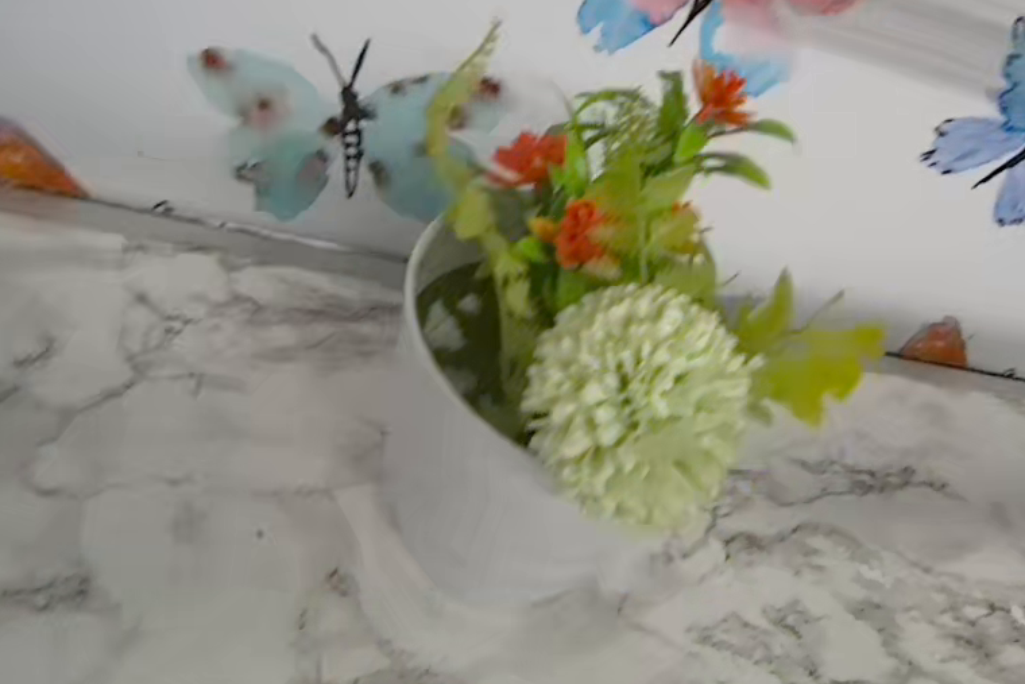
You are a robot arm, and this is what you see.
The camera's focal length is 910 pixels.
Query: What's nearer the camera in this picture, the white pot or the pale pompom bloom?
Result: the pale pompom bloom
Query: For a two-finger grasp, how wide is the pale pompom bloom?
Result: 6.1cm
